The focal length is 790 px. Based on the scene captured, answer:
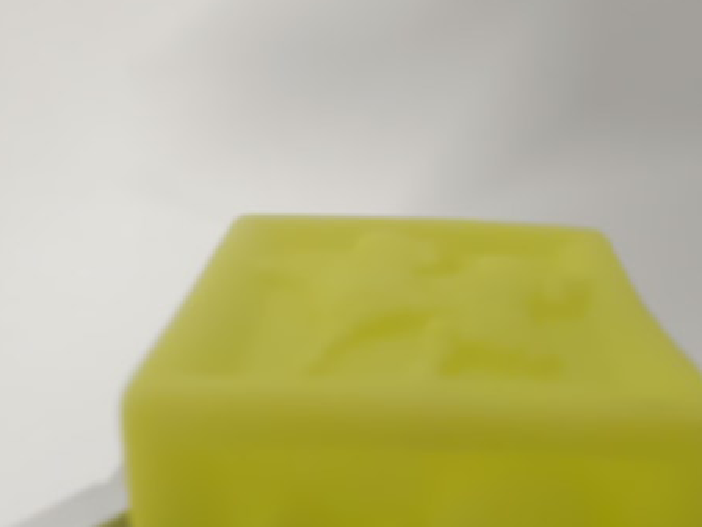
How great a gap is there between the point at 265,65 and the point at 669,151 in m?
0.110

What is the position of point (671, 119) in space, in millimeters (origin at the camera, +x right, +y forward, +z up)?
(85, 204, 38)

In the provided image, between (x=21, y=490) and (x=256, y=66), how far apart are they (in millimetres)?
151

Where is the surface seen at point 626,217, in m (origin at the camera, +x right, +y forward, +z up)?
(0.076, 0.215, 0.013)

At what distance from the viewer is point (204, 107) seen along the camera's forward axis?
0.214 m

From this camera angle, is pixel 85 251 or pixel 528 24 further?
pixel 85 251

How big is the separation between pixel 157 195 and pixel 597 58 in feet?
0.407

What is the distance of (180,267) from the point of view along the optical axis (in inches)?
9.06

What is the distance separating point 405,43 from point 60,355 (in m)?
0.135

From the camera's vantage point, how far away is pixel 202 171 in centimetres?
22.0

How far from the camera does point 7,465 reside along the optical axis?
256 millimetres

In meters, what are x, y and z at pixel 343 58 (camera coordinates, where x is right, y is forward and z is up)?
(-0.002, 0.206, 0.053)

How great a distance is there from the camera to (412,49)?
204 millimetres

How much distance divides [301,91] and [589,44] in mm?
76

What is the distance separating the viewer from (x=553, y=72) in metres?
0.203

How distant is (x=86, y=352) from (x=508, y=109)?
0.459ft

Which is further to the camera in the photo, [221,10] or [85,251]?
[85,251]

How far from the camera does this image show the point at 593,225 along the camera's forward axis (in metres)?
0.217

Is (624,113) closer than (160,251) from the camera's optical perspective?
Yes

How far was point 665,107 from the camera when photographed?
0.203 m

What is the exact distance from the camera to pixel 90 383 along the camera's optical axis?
245 mm
